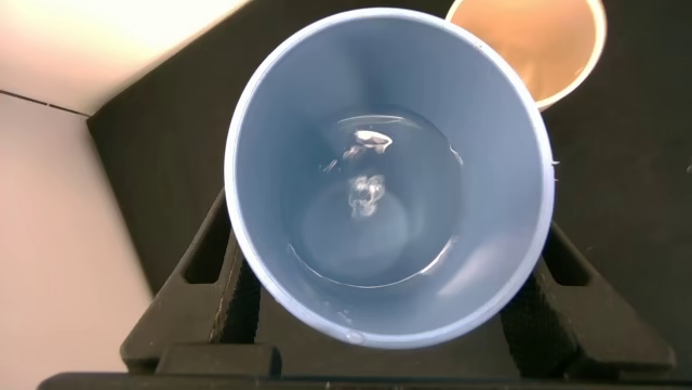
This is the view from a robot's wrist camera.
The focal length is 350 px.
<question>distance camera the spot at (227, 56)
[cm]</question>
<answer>approx. 35.4 cm</answer>
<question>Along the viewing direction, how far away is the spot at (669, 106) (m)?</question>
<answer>approx. 0.248 m</answer>
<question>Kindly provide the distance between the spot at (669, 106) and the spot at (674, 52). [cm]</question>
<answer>approx. 3.9 cm</answer>
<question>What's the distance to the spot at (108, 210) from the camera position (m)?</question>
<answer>approx. 0.369 m</answer>
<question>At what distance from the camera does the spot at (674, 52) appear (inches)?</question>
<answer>approx. 9.8 in</answer>
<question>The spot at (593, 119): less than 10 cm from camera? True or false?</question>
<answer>false</answer>
